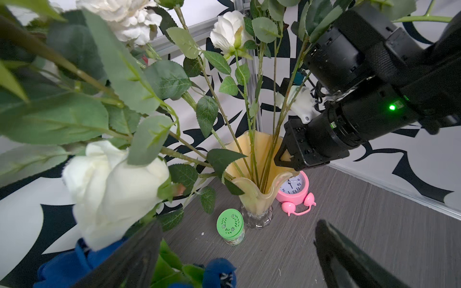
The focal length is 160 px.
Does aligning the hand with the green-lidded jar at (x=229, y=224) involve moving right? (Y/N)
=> N
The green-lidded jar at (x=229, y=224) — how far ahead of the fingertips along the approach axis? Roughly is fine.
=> 8in more.
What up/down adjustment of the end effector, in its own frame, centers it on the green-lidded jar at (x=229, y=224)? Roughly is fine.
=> The gripper should go 11in down.
